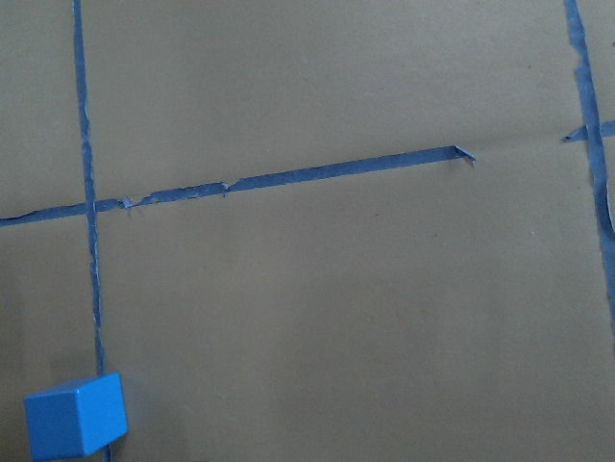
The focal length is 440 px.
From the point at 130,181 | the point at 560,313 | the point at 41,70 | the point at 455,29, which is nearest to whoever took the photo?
the point at 560,313

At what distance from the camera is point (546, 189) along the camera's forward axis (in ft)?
1.01

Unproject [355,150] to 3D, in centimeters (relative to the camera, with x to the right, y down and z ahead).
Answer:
(3.5, -6.0, 33.8)

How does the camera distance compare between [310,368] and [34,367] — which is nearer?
[310,368]

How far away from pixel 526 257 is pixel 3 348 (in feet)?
1.46

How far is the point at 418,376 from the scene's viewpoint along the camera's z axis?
319 mm

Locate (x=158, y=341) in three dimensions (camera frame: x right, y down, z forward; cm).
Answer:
(-12.4, 9.2, 36.7)

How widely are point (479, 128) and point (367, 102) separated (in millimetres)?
84

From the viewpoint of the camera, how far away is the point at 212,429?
1.154 ft

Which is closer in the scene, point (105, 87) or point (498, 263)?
point (498, 263)

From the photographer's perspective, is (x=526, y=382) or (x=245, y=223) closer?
(x=526, y=382)

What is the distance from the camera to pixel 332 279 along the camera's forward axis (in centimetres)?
33.7

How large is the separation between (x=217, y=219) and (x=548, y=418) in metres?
0.28

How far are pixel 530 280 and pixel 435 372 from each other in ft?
0.30

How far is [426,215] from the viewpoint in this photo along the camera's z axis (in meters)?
0.32

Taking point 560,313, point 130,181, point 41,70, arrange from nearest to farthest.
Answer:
point 560,313 < point 130,181 < point 41,70

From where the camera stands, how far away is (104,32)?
1.291ft

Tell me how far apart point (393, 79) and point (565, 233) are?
0.16m

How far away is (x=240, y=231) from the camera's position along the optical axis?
0.35 meters

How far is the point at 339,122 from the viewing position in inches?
13.44

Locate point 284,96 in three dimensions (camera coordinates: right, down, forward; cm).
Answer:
(-1.9, -10.5, 35.3)

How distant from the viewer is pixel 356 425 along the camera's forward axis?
0.33 meters

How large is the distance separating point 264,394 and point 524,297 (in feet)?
0.67
